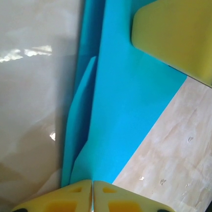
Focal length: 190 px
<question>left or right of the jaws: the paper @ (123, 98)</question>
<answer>Right.</answer>
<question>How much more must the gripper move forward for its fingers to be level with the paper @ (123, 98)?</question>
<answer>2.1 cm.</answer>
